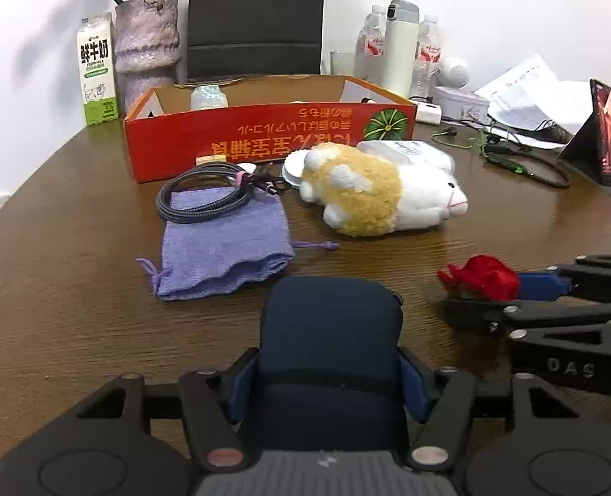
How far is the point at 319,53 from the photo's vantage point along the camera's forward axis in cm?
59.0

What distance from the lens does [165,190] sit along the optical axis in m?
0.295

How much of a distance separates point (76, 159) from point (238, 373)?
0.480 metres

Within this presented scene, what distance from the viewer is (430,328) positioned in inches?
7.59

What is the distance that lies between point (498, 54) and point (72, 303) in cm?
99.3

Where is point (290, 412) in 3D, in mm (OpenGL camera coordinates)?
(-6, -55, -108)

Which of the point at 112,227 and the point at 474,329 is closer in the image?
the point at 474,329

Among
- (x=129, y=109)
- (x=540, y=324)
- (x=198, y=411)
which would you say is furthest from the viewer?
(x=129, y=109)

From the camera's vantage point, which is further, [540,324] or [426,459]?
[540,324]

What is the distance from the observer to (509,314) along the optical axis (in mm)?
144

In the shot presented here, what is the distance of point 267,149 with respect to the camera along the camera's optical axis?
0.364 m

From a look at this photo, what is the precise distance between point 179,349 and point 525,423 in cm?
16.7

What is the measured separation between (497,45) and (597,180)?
47.9 centimetres

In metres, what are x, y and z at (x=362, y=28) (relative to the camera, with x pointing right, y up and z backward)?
(0.117, 0.491, -0.663)

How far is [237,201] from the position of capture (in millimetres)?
286

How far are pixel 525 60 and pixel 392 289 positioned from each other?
0.914m

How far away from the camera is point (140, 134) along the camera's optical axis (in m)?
0.312

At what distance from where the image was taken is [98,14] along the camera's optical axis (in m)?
0.486

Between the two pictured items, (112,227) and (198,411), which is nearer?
(198,411)

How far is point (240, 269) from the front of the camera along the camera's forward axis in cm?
20.9

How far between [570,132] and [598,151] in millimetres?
122

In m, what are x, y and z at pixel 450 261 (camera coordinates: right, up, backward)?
(0.108, -0.009, -0.247)

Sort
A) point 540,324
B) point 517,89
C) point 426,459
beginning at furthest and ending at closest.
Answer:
point 517,89 > point 540,324 > point 426,459
